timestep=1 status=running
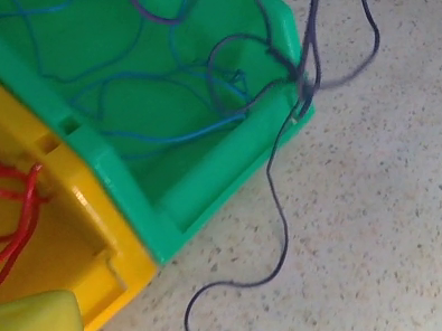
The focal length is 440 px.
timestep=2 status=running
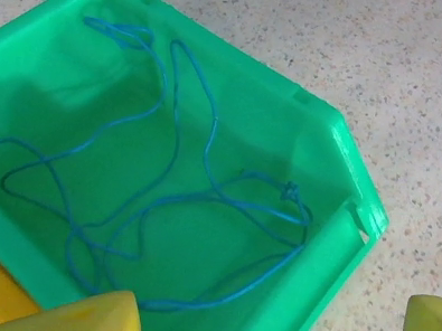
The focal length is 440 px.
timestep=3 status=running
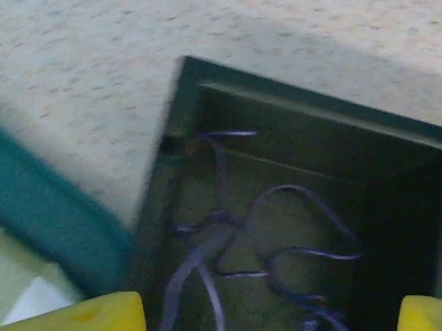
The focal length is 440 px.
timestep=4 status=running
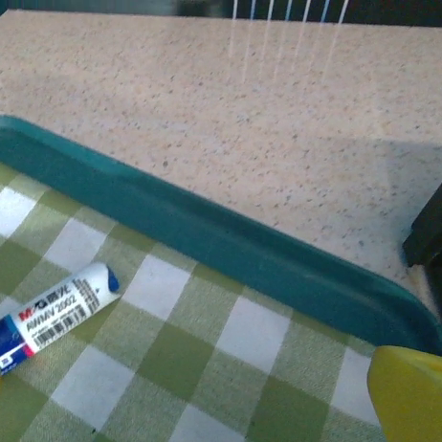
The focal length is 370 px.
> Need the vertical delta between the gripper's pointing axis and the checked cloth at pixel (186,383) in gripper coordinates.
Target offset 4.8 centimeters down.
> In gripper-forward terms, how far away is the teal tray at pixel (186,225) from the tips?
Roughly 11.4 centimeters ahead of the tips.
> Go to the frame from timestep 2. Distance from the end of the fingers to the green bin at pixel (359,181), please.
10.0 centimeters away.
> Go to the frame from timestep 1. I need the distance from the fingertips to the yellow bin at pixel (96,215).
Looks like 9.6 centimeters.
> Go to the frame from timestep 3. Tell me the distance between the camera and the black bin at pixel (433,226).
Maybe 16.8 centimeters.
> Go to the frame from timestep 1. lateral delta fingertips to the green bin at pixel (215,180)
2.7 centimeters left, approximately.
